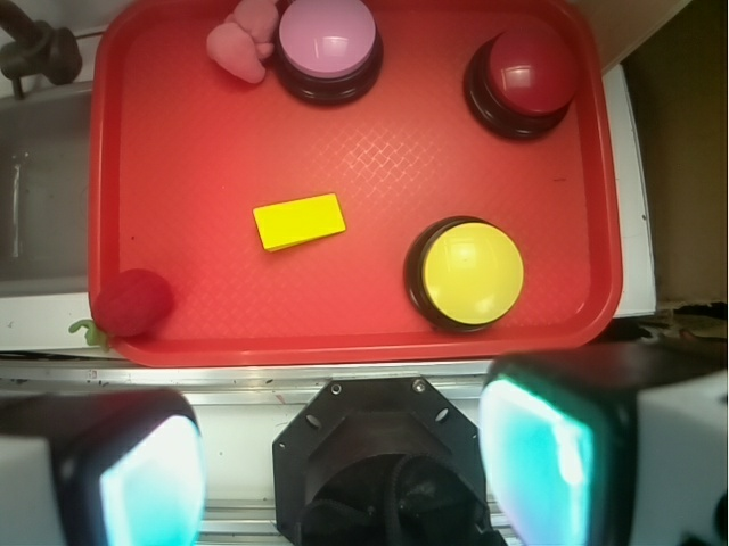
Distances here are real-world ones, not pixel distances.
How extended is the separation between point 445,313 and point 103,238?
0.870 ft

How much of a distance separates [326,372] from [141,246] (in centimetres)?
17.7

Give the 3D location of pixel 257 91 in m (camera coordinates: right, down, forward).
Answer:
(-0.073, -0.154, 0.304)

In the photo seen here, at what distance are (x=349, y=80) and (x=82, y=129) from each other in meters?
0.23

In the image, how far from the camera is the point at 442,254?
0.868ft

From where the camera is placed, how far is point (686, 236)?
283 millimetres

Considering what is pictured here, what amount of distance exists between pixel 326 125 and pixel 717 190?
30.6 centimetres

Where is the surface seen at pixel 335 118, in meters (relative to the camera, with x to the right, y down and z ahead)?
(-0.009, -0.130, 0.303)

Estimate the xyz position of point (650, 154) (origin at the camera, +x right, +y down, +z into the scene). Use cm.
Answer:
(27.0, -11.0, 31.0)

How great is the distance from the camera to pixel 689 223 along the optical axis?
27.9 cm

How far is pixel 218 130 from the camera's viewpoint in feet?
0.99

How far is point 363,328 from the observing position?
0.959 ft

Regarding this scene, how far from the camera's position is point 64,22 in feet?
0.96

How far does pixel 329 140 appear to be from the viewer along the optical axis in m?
0.30

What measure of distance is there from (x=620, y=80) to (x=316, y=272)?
1.083ft

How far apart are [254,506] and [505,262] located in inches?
10.41

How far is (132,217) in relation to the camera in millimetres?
295

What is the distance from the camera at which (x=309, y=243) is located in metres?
0.30
